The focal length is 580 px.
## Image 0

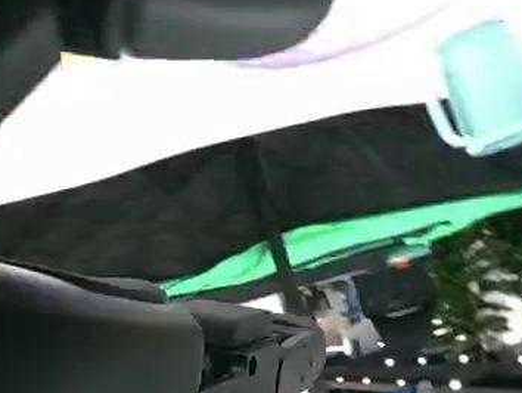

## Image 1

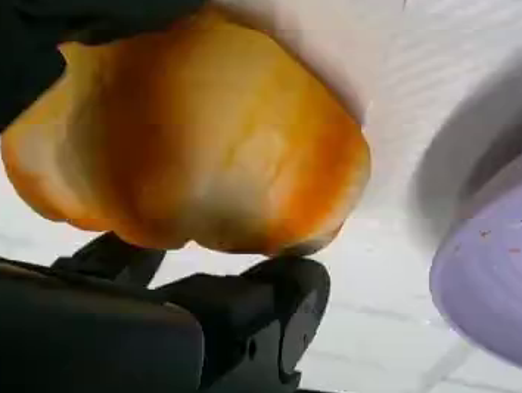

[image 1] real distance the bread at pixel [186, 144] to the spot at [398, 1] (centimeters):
6
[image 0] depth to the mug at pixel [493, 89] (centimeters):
48
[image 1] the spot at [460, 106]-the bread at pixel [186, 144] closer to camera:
bread at pixel [186, 144]
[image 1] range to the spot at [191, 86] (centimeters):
11
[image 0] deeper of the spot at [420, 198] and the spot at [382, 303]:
spot at [382, 303]
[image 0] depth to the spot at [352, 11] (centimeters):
36
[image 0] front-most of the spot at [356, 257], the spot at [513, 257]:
spot at [356, 257]
